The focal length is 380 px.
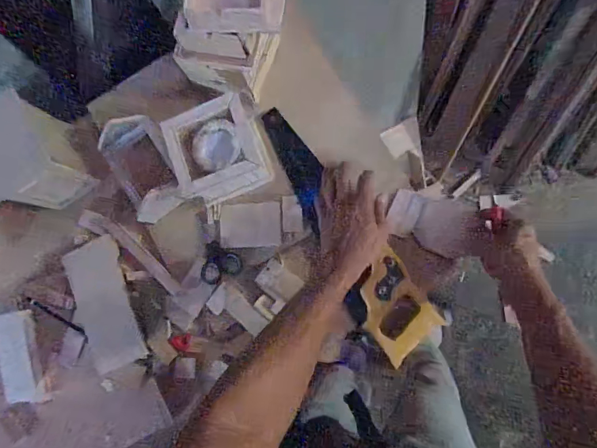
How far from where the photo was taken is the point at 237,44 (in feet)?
1.656

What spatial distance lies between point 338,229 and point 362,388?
0.219m

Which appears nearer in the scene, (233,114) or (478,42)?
(233,114)

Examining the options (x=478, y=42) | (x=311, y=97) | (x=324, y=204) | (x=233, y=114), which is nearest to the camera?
(x=233, y=114)

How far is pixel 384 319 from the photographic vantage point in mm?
537

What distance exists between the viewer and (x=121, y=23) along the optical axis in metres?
0.584

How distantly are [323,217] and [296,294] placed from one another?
0.390 feet

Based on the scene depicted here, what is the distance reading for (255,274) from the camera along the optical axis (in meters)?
0.571

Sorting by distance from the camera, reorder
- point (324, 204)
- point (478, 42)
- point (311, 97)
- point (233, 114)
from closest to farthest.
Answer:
1. point (233, 114)
2. point (324, 204)
3. point (311, 97)
4. point (478, 42)

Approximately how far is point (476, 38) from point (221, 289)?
89.8 cm

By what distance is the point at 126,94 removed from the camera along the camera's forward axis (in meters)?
0.649

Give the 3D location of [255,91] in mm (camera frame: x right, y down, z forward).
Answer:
(-66, -204, 591)

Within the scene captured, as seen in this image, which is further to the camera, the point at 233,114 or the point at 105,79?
the point at 105,79

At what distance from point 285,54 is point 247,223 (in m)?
0.271

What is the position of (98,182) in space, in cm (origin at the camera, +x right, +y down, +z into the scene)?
(-34.2, -7.1, 64.3)

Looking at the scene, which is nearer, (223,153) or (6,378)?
(223,153)

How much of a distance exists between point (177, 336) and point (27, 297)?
0.239m

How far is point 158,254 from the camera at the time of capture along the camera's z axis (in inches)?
23.33

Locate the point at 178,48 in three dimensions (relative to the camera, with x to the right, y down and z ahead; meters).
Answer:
(-0.167, -0.243, 0.528)

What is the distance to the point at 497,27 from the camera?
951 millimetres

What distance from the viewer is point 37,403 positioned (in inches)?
23.17

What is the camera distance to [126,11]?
585 mm

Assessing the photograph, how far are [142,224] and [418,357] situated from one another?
0.449 metres
